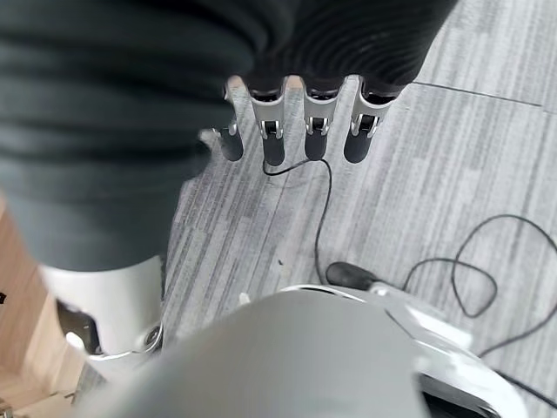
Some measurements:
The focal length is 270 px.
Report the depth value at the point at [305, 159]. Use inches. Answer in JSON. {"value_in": 26.4}
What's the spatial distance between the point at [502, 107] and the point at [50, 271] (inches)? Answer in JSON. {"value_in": 32.2}
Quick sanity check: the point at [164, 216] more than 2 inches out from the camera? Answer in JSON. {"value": true}
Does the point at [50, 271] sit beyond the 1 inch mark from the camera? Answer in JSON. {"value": true}
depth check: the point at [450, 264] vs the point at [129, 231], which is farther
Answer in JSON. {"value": "point at [450, 264]"}
